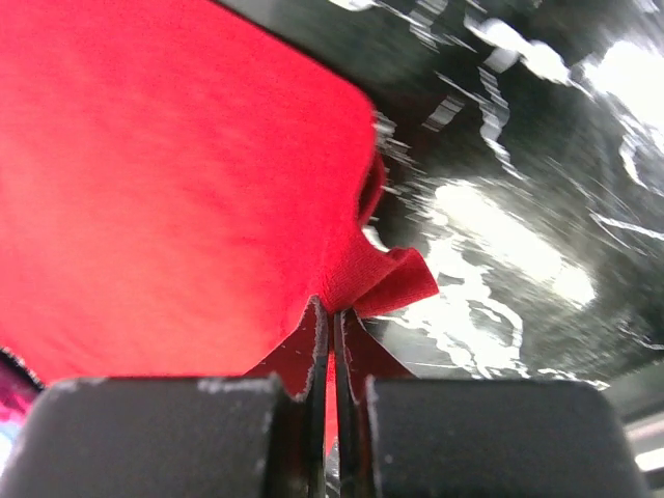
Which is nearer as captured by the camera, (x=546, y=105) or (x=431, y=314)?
(x=546, y=105)

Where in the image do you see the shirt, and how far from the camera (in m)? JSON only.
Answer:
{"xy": [156, 187], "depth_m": 0.256}

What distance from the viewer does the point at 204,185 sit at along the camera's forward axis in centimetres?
23.5

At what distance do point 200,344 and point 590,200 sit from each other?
291 mm

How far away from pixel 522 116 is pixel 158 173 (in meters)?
0.204

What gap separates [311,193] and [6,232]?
0.357 metres

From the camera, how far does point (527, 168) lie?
0.154m

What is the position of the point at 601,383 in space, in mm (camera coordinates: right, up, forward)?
(125, -61, 190)

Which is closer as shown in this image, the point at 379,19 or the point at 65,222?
the point at 379,19

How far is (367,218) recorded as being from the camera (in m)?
0.196

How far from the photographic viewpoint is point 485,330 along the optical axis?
0.203 meters

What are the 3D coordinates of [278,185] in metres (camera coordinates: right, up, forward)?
(-0.030, 0.035, 0.212)

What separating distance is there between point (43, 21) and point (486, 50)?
0.778ft

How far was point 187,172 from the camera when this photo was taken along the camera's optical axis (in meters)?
0.236

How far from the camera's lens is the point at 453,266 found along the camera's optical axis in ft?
0.626

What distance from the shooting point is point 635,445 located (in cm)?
20.3

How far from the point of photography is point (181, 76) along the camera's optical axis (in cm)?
20.2

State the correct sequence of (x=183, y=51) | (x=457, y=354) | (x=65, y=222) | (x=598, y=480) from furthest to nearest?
(x=65, y=222)
(x=457, y=354)
(x=183, y=51)
(x=598, y=480)
